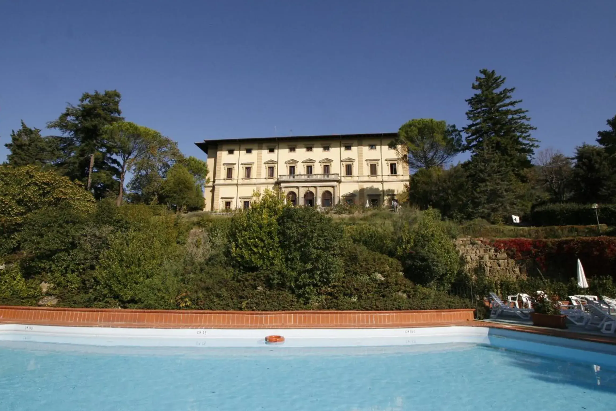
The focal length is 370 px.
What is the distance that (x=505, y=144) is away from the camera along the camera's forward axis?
82.2 ft

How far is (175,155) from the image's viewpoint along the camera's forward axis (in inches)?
1129

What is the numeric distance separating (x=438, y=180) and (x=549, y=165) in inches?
415

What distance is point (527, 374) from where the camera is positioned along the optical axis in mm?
4848

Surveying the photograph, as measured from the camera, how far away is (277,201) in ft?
28.1

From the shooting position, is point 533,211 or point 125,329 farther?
point 533,211

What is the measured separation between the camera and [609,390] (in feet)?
13.8

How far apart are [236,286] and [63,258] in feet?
13.7

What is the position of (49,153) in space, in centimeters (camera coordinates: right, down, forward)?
(-1880, -381, 2721)

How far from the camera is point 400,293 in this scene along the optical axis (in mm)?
7902

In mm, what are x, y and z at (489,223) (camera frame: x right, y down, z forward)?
(8899, 872, 18038)

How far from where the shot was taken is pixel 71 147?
90.0 feet

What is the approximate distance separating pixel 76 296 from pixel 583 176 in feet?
76.2

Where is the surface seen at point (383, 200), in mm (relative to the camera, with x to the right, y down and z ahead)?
(6672, -451, 32391)

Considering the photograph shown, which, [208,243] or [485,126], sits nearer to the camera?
[208,243]

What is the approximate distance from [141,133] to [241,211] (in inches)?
874

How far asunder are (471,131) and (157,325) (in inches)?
981

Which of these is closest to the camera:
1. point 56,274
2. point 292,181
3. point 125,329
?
point 125,329

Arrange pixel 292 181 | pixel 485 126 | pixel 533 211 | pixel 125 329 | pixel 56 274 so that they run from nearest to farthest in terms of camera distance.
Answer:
pixel 125 329 < pixel 56 274 < pixel 533 211 < pixel 485 126 < pixel 292 181

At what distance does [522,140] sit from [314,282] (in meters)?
25.2

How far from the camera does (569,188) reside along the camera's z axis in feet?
68.7

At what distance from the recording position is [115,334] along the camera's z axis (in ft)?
22.3

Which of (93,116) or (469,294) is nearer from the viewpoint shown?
(469,294)
